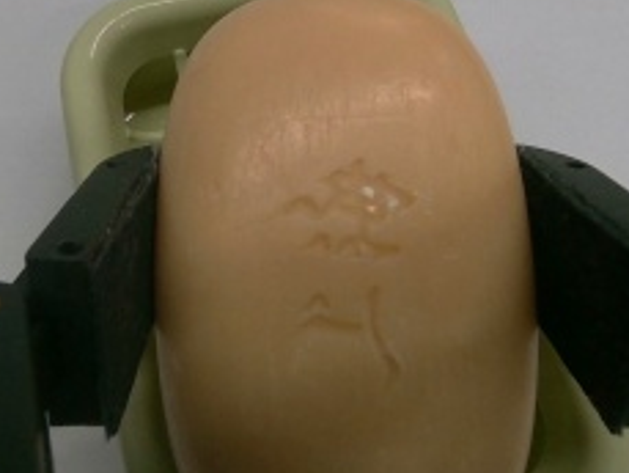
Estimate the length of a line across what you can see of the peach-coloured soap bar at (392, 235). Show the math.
Actual size ≈ 5.1 cm
Opposite edges: (157, 235), (525, 235)
Size in the image = 525 − 157 = 368 px
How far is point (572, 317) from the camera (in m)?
0.078
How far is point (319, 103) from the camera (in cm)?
7.8
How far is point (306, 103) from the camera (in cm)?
7.8
